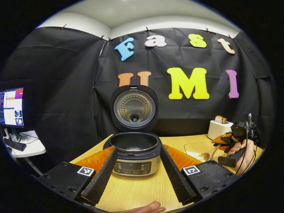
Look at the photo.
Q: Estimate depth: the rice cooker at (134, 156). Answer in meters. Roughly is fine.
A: About 0.24 m from the camera.
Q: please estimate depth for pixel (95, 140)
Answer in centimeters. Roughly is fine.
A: Approximately 85 cm.
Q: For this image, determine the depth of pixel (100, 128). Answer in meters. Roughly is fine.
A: Around 0.87 m.
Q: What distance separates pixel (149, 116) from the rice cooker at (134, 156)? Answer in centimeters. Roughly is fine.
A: Roughly 24 cm.
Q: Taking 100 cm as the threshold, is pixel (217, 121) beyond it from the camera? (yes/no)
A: No.
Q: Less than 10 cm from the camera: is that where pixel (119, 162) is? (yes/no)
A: No.
